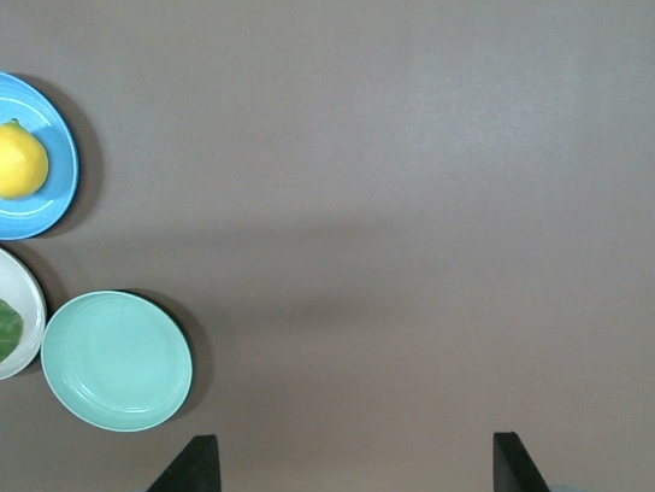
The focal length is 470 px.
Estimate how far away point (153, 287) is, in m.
0.606
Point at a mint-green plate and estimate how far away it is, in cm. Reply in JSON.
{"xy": [116, 359], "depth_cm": 62.0}
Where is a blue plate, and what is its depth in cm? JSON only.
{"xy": [59, 189], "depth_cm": 56.4}
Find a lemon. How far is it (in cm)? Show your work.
Location: (21, 159)
Endpoints: (24, 129), (24, 195)
Size in the image = 195 − 129 = 66 px
Real size ≈ 7.6 cm
Distance = focal length × real size / size in the image = 470 × 7.6 / 66 = 54.1 cm
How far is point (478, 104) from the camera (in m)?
0.547
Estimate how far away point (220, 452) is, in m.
0.662
